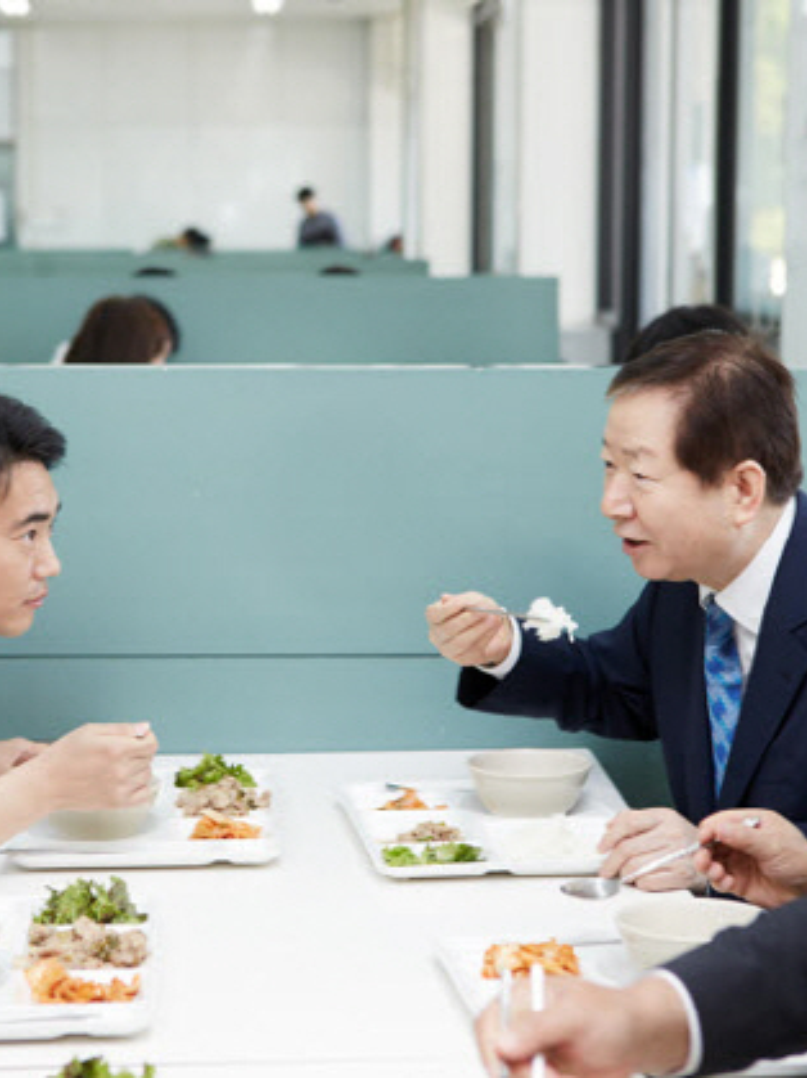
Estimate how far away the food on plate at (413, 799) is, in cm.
202.9
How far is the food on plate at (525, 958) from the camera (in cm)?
148.8
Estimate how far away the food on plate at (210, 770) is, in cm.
209.2
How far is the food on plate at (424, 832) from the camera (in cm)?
189.2
